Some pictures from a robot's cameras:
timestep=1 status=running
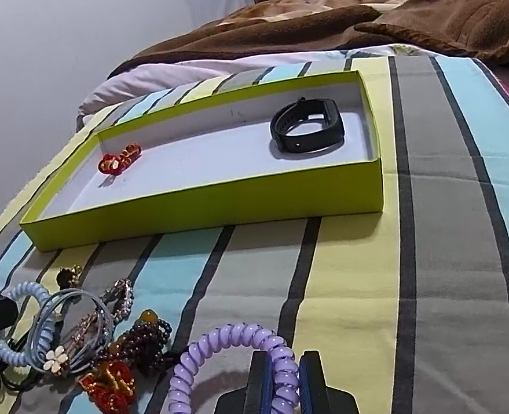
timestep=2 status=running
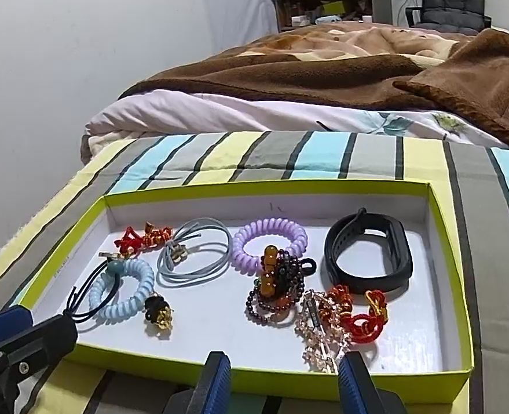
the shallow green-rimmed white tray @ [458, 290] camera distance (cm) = 15.6
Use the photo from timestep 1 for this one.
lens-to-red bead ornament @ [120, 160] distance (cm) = 32.5
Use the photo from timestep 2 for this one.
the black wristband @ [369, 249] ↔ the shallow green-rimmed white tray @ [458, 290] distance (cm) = 8.2
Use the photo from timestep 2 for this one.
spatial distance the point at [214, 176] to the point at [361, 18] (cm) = 232.6
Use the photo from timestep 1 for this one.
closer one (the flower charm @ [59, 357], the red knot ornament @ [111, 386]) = red knot ornament
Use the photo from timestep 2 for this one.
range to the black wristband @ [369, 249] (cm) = 23.3
